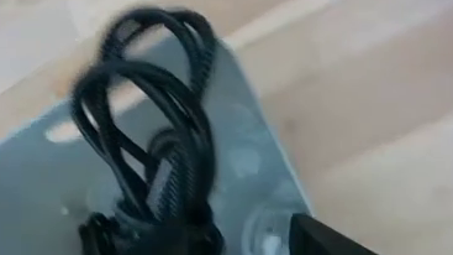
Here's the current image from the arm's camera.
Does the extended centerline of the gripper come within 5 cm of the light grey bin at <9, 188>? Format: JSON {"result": false}
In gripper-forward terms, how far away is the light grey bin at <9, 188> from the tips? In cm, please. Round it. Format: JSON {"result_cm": 8}
